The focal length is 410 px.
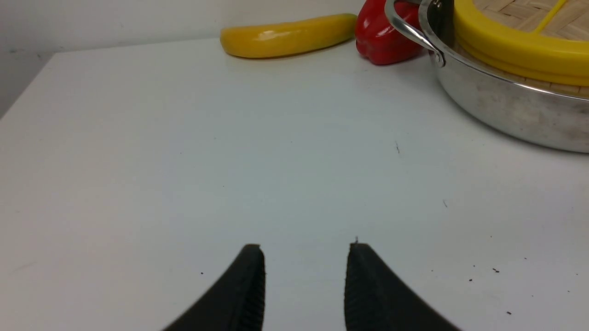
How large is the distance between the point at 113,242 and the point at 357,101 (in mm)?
252

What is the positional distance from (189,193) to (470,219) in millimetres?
211

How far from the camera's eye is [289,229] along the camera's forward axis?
29.7cm

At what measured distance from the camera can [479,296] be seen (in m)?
0.249

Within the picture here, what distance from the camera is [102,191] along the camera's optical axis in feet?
1.110

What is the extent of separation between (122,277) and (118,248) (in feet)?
0.087

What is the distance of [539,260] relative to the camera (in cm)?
26.5

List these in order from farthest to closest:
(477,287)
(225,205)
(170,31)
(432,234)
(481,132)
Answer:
(170,31), (481,132), (225,205), (432,234), (477,287)

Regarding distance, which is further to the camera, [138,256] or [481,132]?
[481,132]

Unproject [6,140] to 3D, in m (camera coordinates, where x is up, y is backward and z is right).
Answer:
(0.029, -0.400, -0.278)

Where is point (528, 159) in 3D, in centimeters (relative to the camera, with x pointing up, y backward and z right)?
(0.9, -33.4, 18.5)

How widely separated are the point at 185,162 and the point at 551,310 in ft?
0.933

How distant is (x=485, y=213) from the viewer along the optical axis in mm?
296

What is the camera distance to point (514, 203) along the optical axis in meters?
0.301

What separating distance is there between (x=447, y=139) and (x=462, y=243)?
0.368 ft

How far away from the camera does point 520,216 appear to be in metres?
0.292

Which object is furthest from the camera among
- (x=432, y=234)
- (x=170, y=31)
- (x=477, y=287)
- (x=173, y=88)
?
(x=170, y=31)

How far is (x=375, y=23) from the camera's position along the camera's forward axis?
0.427 m

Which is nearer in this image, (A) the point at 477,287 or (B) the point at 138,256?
(A) the point at 477,287

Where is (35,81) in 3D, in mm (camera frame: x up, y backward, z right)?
(104, -484, -302)

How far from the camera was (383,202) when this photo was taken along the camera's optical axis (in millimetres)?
310

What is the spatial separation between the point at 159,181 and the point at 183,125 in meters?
0.077

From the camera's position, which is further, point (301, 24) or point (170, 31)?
point (170, 31)
